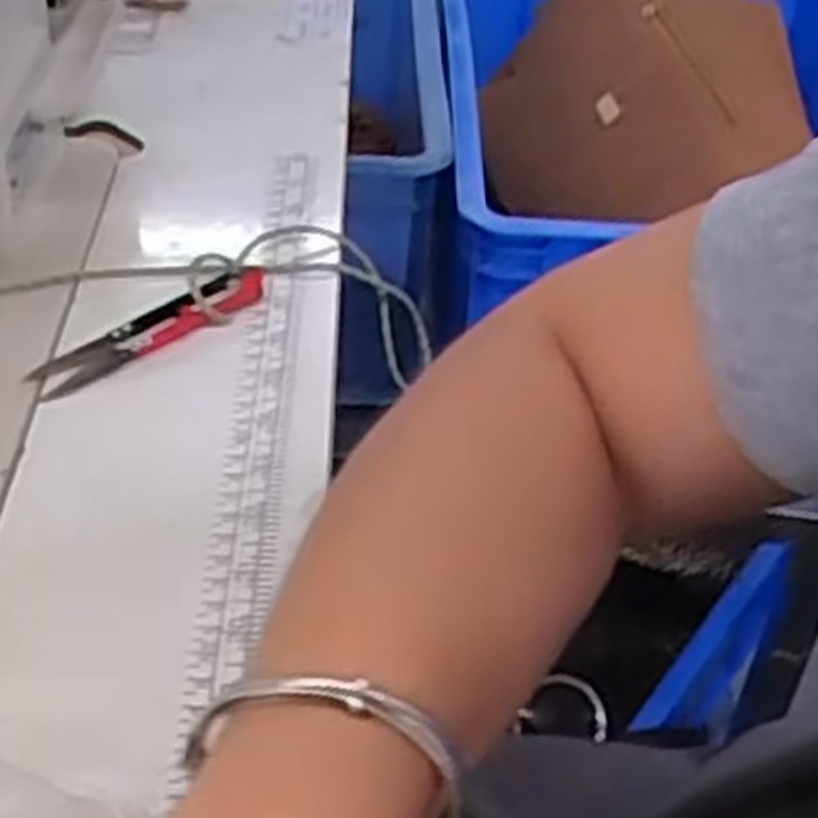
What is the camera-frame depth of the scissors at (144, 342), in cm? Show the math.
Edges: (39, 382), (263, 270)
True size parallel to the image plane: about 10.3 cm
Size in the image = sqrt((263 - 39)^2 + (382 - 270)^2) = 250 px
Focal length: about 1260 px
Distance from the camera = focal length * true size / size in the image = 1260 * 10.3 / 250 = 51.9 cm
